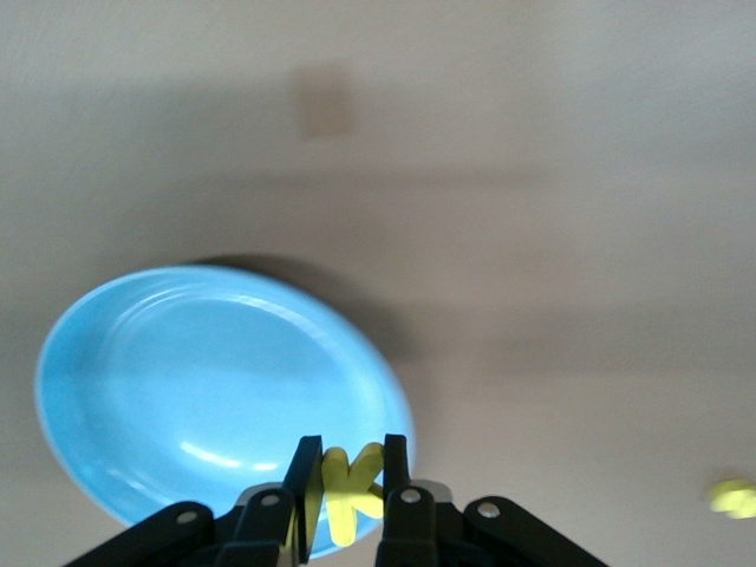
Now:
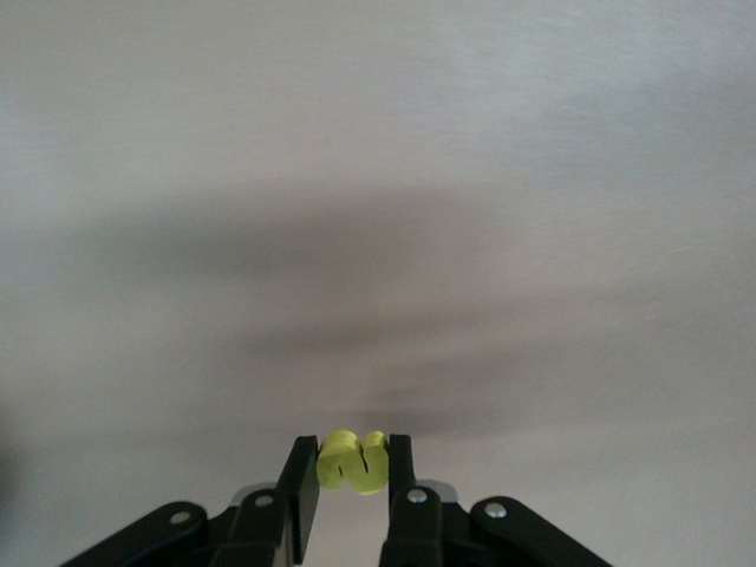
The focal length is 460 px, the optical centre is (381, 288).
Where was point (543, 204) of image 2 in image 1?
out of view
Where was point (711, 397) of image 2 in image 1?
out of view
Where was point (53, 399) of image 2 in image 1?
[485, 432]
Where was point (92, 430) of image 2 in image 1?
[500, 455]
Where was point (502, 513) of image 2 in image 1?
on the gripper
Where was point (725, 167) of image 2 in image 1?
out of view
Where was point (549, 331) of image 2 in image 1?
out of view
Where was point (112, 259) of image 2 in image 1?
[583, 360]
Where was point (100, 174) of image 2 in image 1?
[608, 310]
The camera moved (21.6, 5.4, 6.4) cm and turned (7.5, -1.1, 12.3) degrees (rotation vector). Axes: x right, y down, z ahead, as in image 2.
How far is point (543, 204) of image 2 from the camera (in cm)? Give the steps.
Match in image 1: out of view, so can't triangulate
Depth by eye: about 15.7 cm
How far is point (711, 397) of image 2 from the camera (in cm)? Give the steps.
Match in image 1: out of view, so can't triangulate
Depth by eye: about 17.7 cm
